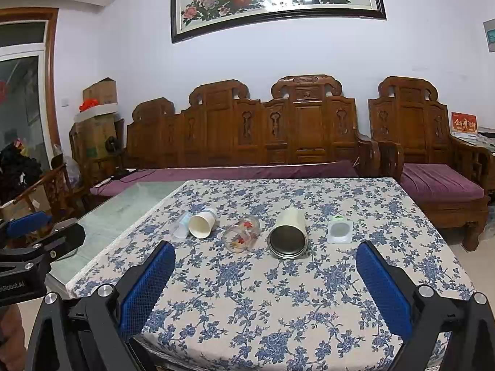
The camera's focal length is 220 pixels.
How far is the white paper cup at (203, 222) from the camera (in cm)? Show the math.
Actual span ≈ 6.6 cm
Edges: (192, 216), (213, 227)
Span in pixels = sqrt((213 - 192)^2 + (227 - 216)^2) = 24 px
Depth = focal length * actual span / span in pixels = 220 * 6.6 / 24 = 60.5 cm
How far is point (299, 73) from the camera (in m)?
1.526
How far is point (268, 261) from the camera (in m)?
0.496
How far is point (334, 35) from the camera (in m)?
1.361
